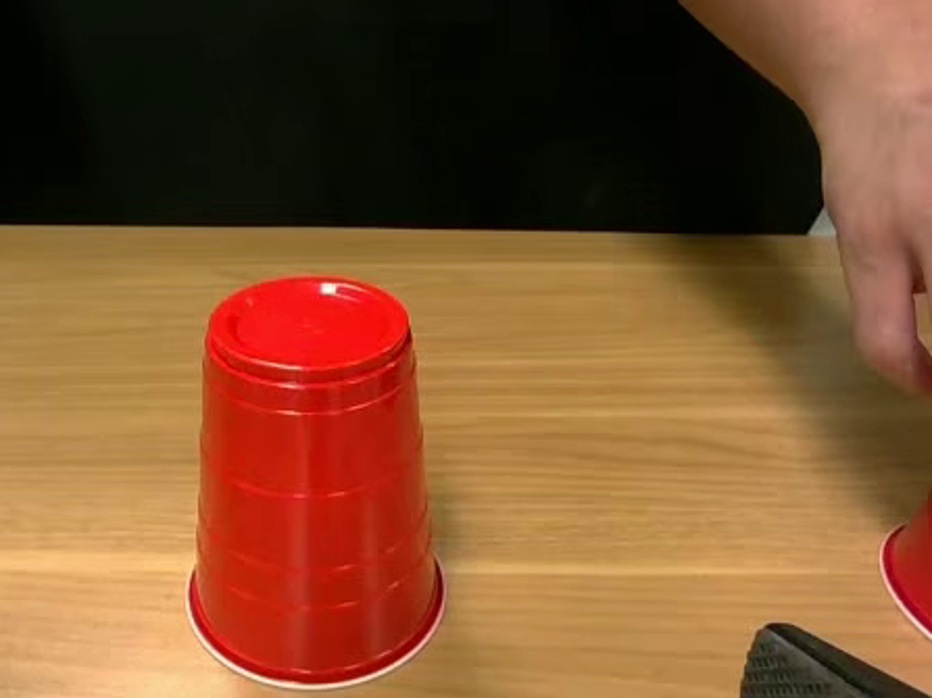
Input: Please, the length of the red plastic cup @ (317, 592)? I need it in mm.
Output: 137 mm.
